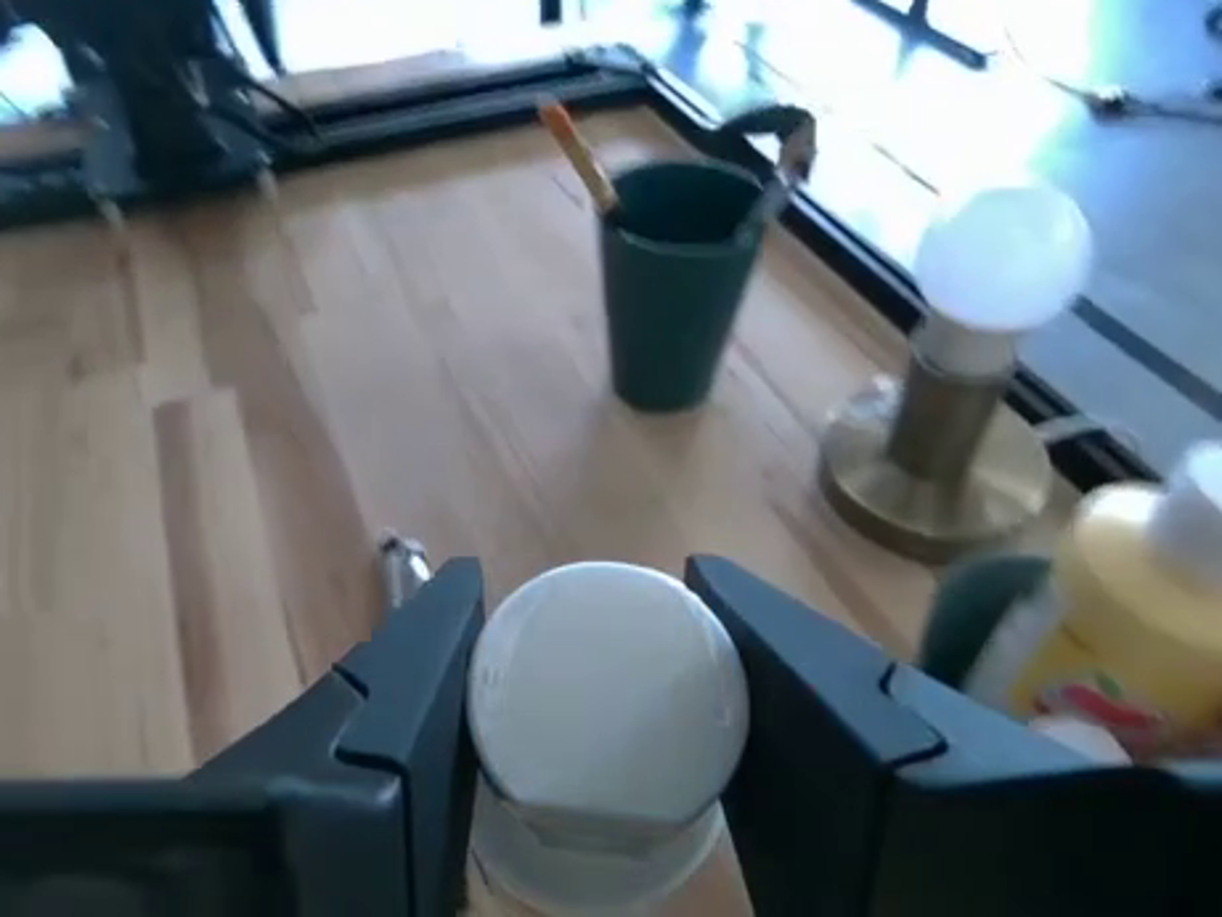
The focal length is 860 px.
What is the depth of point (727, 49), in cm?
286.1
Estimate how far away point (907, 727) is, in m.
0.062
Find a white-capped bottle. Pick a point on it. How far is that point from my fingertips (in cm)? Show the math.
Where the fingertips would meet: at (599, 586), depth ≈ 10.9 cm
White-capped bottle: at (608, 677), depth ≈ 8.1 cm
Ahead = object depth - fingertip depth = 8.1 - 10.9 = -2.8 cm
Right of the fingertips ≈ -0.2 cm
Down from the fingertips ≈ 0.4 cm
Distance = √(ahead² + right² + down²) = √((-2.8)² + (-0.2)² + 0.4²) = 2.8 cm
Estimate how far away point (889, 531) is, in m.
0.376
